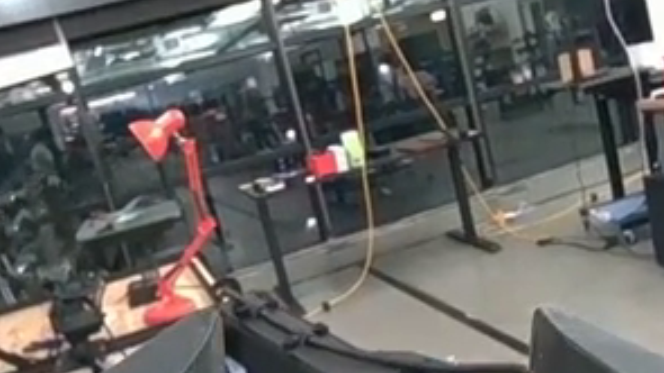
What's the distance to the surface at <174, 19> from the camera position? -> About 5.25 m from the camera.
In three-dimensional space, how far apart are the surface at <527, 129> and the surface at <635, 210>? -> They're about 1.37 m apart.
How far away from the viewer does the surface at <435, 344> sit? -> 3.63 m.
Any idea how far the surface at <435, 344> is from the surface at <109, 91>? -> approx 2.99 m
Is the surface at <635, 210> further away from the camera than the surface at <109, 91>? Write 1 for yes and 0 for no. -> 0
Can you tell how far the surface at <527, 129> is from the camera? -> Depth: 5.66 m.
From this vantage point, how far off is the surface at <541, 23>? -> Around 5.58 m.
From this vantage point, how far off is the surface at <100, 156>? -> Roughly 5.05 m.
